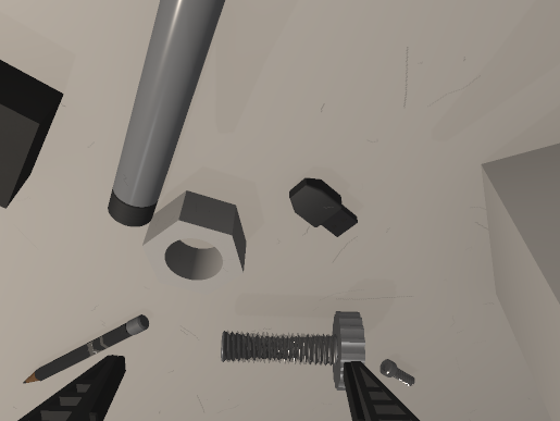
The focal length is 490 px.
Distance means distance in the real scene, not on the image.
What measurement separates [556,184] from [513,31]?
2.17 inches

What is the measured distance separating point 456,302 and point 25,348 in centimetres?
24.4

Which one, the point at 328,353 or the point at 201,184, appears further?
the point at 328,353

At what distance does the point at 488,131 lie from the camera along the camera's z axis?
18.9 centimetres

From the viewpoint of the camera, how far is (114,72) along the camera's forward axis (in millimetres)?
175

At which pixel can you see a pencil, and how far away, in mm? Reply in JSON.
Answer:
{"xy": [90, 348], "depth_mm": 267}

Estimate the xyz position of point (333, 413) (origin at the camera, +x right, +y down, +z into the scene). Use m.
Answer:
(0.035, 0.134, 0.320)

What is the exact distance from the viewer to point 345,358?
22.6 centimetres

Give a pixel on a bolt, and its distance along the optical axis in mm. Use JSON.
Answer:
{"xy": [303, 347], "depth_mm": 238}

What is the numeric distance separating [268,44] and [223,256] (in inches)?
3.39

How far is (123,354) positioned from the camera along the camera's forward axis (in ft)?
0.93

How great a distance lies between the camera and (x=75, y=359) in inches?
10.73

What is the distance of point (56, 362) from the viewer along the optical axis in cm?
27.9

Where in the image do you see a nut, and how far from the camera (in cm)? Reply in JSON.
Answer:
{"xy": [189, 259], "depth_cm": 22.1}

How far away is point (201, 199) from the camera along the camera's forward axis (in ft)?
0.68

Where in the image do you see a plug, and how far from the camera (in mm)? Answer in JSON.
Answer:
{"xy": [321, 206], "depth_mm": 200}

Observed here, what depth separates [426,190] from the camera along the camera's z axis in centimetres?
20.6

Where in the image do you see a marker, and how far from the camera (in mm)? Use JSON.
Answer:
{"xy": [166, 85], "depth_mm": 158}

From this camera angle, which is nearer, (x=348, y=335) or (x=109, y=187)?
(x=109, y=187)

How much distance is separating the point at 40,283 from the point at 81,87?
0.12 metres

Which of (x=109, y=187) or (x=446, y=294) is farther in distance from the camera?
(x=446, y=294)

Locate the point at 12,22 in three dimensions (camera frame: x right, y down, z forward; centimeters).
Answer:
(-9.1, -6.4, 16.4)
